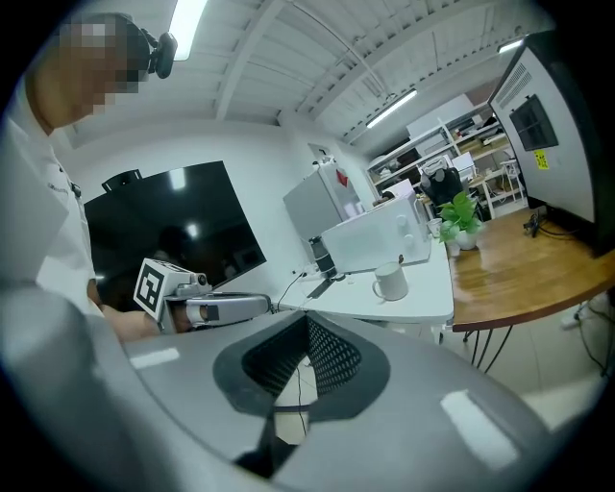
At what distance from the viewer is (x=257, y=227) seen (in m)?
1.246

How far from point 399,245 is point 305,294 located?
514mm

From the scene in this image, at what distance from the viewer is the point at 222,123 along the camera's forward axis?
1.258 meters

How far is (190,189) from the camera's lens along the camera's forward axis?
0.635m

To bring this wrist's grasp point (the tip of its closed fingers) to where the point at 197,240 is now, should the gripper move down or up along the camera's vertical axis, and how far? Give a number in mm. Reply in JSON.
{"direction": "up", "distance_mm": 60}

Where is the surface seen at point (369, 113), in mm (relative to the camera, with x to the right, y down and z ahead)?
(1355, -2853, 2457)

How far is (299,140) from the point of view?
1719 mm

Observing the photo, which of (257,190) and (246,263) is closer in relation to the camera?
(246,263)

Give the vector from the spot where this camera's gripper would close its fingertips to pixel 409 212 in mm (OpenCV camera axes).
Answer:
(356, -154, 330)

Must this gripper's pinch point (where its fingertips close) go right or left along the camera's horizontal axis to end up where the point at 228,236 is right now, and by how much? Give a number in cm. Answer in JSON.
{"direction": "left", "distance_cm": 42.0}

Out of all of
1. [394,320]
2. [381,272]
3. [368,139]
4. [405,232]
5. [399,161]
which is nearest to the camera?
[394,320]

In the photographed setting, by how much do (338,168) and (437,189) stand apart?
1.216 meters

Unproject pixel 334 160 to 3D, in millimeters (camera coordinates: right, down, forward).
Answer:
(390, -1199, 1960)

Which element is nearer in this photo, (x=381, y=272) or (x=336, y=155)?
(x=381, y=272)

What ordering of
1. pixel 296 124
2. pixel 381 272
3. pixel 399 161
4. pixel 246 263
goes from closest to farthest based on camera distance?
pixel 381 272, pixel 246 263, pixel 296 124, pixel 399 161

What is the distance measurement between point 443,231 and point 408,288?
220mm

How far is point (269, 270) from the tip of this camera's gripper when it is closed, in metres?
1.175

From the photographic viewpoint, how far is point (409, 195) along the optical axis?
47.3cm

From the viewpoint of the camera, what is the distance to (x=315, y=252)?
81.7 cm

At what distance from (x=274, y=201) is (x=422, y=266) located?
1332 mm

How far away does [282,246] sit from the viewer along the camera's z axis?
136.0 centimetres

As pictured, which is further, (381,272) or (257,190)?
(257,190)

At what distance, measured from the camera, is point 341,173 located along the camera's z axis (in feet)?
4.065

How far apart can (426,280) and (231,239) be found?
2.834 feet

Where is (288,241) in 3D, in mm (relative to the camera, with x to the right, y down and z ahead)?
(-192, -6, 1408)

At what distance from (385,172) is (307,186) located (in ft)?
8.535

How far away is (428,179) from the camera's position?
1300 mm
